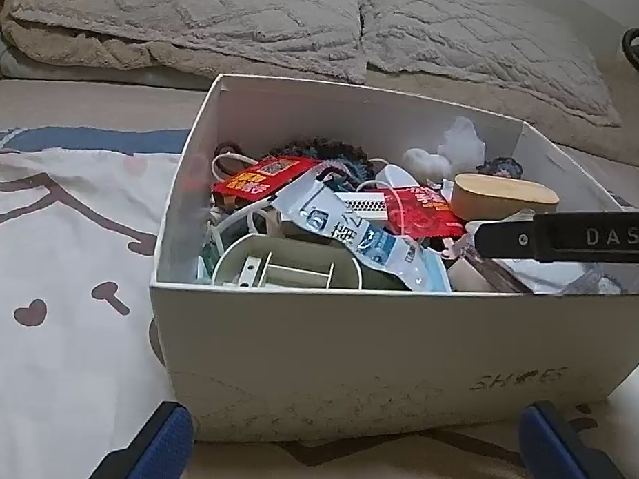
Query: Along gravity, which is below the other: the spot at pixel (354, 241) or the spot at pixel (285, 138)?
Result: The spot at pixel (285, 138).
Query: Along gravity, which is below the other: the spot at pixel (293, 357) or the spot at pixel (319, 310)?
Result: The spot at pixel (293, 357).
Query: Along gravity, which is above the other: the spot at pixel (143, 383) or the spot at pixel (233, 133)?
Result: The spot at pixel (233, 133).
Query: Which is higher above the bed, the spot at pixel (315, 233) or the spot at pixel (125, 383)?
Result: The spot at pixel (315, 233).
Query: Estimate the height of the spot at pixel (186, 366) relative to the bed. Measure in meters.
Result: 0.062 meters.
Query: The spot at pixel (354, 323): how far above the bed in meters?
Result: 0.092 meters.
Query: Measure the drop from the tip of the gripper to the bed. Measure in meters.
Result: 0.091 meters.
